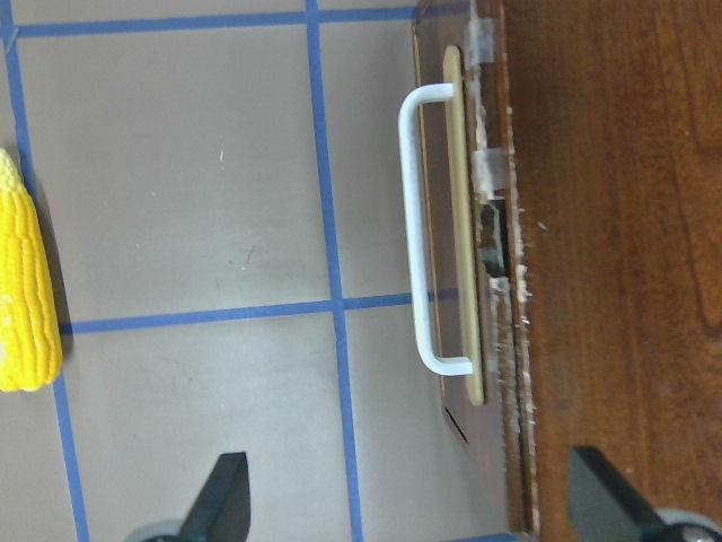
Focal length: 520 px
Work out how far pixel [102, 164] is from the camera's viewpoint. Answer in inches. 16.5
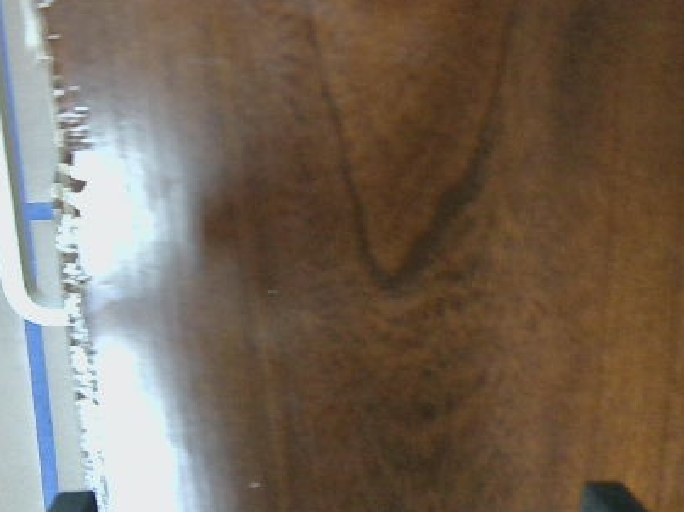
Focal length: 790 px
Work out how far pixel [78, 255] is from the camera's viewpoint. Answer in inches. 10.1
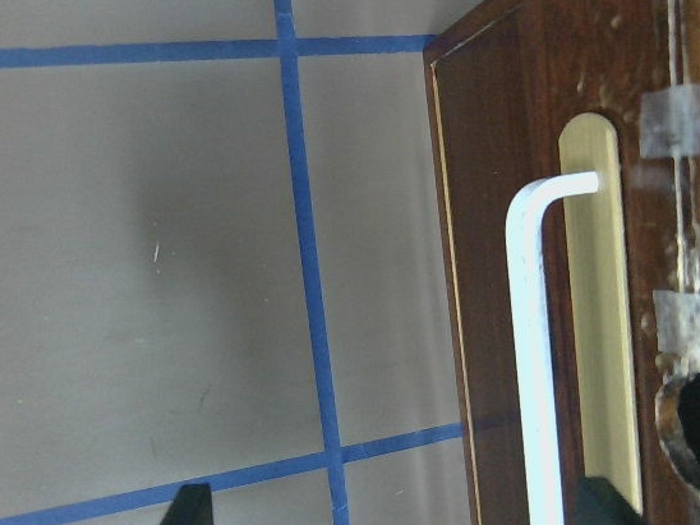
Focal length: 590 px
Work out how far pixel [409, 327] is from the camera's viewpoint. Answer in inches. 14.3
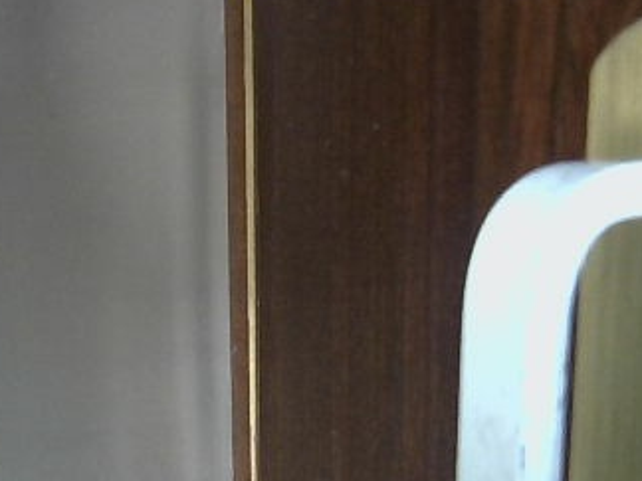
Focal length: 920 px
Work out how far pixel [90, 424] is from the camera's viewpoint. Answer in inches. 9.9
